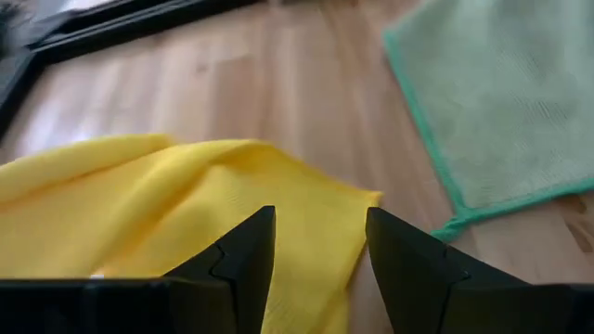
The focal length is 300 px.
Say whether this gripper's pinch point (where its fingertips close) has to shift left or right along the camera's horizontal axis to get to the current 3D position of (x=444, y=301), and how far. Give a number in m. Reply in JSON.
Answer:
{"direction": "right", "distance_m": 0.019}

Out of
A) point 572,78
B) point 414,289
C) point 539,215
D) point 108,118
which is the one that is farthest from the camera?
point 108,118

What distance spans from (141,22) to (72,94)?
0.332 ft

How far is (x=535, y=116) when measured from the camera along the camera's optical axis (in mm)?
169

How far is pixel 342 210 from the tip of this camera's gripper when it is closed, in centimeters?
6.2

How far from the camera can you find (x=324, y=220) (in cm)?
16.9

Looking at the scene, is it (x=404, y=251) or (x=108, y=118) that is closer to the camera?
(x=404, y=251)

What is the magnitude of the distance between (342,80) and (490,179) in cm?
11.6

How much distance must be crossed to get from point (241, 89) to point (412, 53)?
0.130 meters

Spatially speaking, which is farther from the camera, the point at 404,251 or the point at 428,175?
the point at 428,175

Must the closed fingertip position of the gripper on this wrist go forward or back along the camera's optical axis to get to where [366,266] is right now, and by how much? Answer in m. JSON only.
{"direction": "forward", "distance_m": 0.043}

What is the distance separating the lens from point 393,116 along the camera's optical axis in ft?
0.630

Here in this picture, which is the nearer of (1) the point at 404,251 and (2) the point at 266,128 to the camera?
(1) the point at 404,251

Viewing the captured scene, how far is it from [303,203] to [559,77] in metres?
0.169

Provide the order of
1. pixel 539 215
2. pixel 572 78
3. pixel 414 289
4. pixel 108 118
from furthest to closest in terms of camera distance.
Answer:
pixel 108 118 → pixel 572 78 → pixel 539 215 → pixel 414 289

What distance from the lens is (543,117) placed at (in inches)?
6.58

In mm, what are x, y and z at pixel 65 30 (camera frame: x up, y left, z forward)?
(168, 282, 358)

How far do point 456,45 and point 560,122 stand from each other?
82 mm

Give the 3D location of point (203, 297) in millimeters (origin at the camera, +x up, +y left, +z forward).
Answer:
(-17, 13, 41)

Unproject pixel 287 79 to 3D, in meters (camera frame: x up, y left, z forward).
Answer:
(0.070, 0.009, 0.231)

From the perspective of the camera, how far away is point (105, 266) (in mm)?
184

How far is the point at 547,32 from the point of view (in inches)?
7.58

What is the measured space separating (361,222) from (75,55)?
14.47 inches

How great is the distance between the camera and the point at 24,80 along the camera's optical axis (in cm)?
32.9

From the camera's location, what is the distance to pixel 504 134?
6.63 inches

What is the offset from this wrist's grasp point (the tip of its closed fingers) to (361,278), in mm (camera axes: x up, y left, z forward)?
(-36, -21, 41)

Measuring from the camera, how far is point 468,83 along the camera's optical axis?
190 mm
